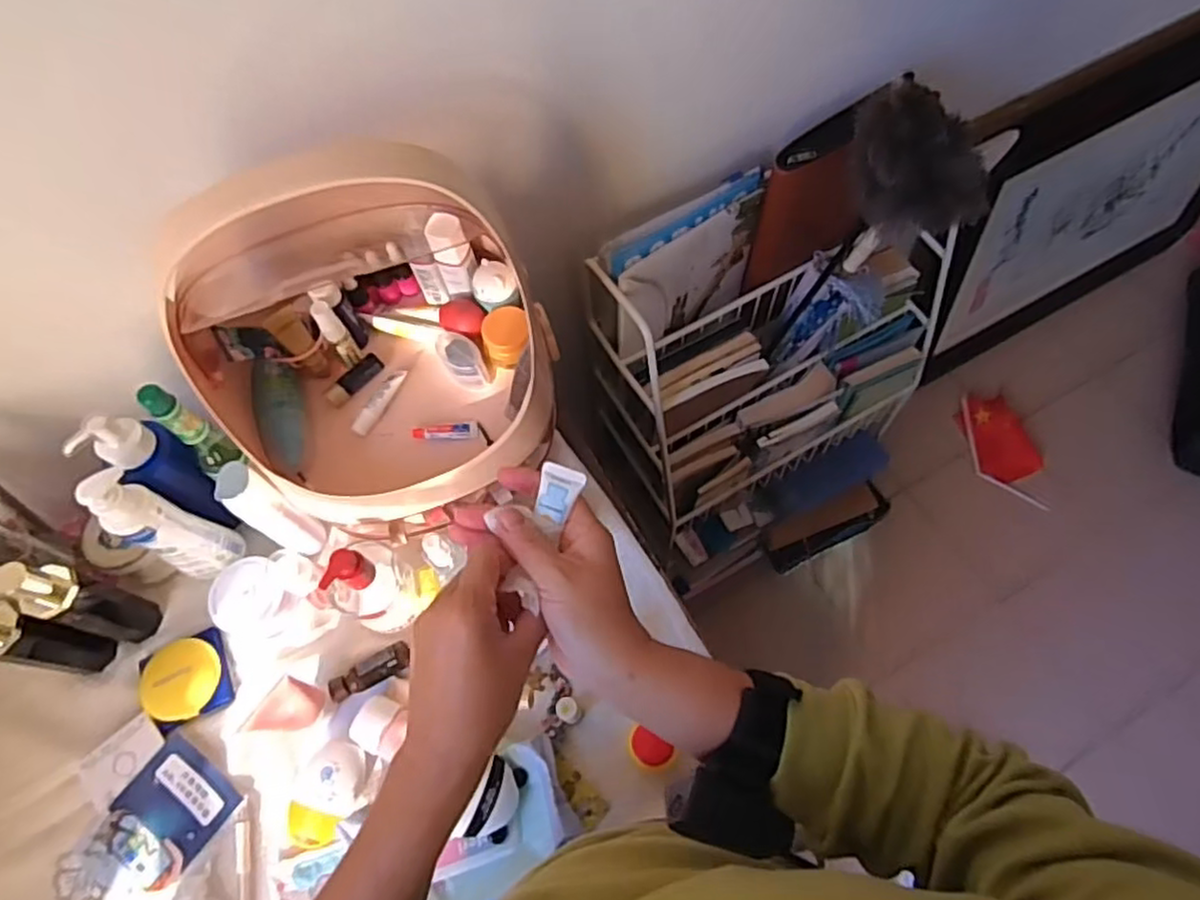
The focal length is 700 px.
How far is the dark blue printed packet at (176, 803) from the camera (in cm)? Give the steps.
Edge pixels: (236, 788), (166, 870)
Physical span ≈ 10.3 cm
Apparent span = √((236 − 166)² + (870 − 788)²) = 108 px
Depth = focal length × physical span / apparent span = 700 × 10.3 / 108 = 66.8 cm
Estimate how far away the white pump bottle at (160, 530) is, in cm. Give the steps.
Edge pixels: (78, 484), (232, 563)
Physical span ≈ 16.6 cm
Apparent span = √((232 − 78)² + (563 − 484)²) = 173 px
Depth = focal length × physical span / apparent span = 700 × 16.6 / 173 = 67.2 cm
